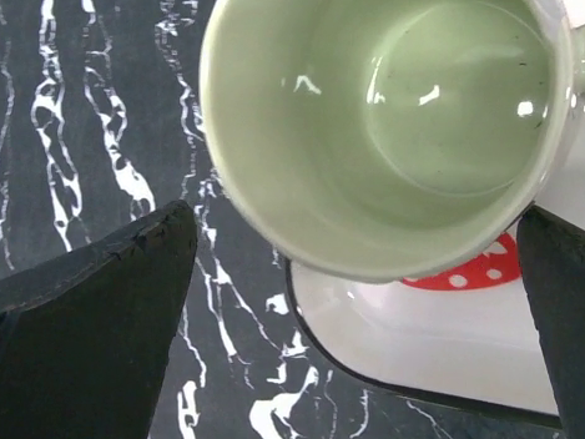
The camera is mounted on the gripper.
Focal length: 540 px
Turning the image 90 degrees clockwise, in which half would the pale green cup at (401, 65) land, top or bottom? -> bottom
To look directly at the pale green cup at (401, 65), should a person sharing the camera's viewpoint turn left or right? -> right
